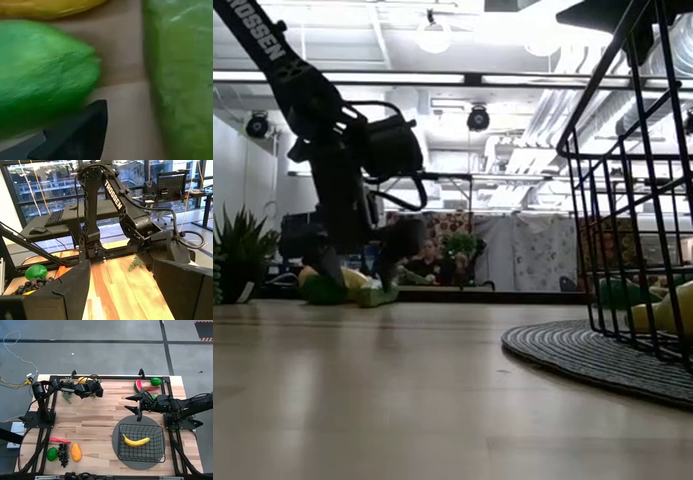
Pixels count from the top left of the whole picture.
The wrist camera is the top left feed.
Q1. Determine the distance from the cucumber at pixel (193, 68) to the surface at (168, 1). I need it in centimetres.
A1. Just about 3.1 cm.

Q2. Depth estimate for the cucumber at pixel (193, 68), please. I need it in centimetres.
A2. That's 9.5 cm.

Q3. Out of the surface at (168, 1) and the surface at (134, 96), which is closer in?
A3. the surface at (168, 1)

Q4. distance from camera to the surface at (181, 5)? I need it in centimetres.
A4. 9.9 cm, roughly.

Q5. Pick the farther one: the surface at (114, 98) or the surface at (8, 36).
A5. The more distant is the surface at (114, 98).

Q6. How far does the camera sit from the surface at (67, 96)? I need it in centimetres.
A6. I'd say 10.2 cm.

